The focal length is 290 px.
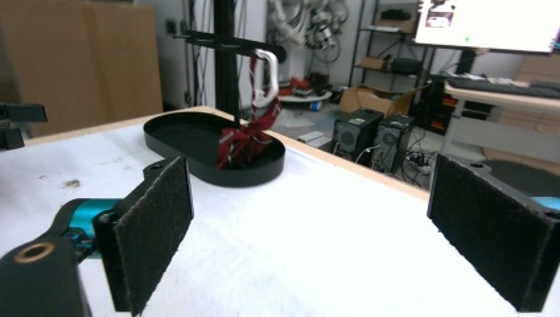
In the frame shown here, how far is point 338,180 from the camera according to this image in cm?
45.6

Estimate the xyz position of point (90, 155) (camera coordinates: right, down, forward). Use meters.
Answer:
(-0.317, -0.005, 0.478)

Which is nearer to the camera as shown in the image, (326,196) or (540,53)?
(326,196)

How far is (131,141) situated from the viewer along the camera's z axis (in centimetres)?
53.3

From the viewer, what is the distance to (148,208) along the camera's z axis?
7.2cm

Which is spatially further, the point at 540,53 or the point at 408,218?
the point at 540,53

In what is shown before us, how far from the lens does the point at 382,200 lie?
41.3 centimetres

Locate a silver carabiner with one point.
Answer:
[264, 75]

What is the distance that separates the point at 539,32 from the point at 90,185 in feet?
5.96

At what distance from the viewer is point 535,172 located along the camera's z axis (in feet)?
3.49

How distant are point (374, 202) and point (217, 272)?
238 mm

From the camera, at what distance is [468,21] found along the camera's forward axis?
4.595 ft

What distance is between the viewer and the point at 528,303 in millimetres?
64

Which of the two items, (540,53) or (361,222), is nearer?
(361,222)

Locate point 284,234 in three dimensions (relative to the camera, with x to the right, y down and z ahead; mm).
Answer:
(6, 89, 334)

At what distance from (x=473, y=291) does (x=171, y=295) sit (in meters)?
0.29

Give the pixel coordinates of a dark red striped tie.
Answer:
(245, 139)

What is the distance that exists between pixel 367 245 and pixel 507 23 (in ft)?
5.18

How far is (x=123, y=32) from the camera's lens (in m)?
1.73
